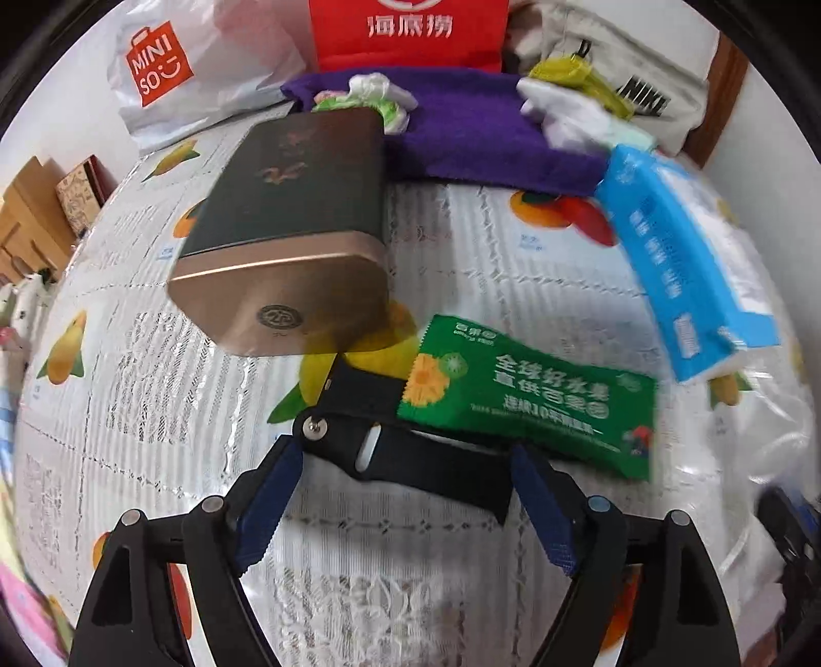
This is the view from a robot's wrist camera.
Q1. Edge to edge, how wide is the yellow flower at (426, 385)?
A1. 0.015 m

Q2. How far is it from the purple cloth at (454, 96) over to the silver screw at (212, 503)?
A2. 0.391 m

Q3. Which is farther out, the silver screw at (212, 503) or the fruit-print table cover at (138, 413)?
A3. The fruit-print table cover

